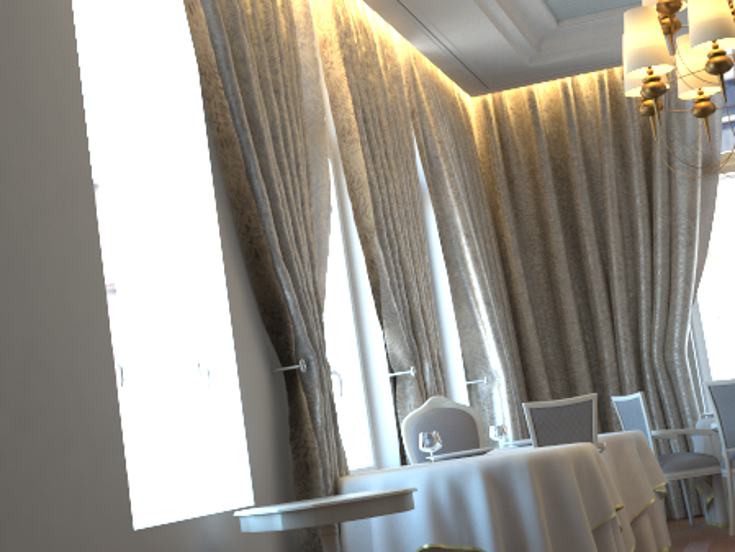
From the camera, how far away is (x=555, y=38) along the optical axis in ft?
41.3

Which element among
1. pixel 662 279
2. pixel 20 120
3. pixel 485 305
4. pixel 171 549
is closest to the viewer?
pixel 20 120

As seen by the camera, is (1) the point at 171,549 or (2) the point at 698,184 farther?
(2) the point at 698,184

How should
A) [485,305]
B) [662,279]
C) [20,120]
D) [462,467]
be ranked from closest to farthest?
[20,120] < [462,467] < [485,305] < [662,279]

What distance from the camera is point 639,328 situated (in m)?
13.0

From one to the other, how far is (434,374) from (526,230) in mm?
3718

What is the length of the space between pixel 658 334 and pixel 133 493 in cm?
1110

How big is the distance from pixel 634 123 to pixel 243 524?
7.68 metres

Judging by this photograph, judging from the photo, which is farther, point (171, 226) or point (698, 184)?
point (698, 184)

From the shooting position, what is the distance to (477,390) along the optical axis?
12.3 meters

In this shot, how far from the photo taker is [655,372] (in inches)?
505

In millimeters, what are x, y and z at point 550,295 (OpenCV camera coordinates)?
(1690, 179, 13471)

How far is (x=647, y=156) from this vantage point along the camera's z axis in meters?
13.3

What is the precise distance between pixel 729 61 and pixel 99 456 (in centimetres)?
392

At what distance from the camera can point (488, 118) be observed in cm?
1357

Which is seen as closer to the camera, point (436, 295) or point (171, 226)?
point (171, 226)

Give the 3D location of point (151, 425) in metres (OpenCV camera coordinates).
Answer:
(-1.10, 0.76, 7.37)

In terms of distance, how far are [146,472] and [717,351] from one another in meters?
13.5

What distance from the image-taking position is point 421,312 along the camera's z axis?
10.2 m

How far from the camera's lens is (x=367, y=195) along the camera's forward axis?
9610mm

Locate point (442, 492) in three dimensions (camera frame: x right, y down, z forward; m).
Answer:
(0.37, 1.06, 7.21)

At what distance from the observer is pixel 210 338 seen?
24.0ft

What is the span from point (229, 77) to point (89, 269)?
75.6 inches
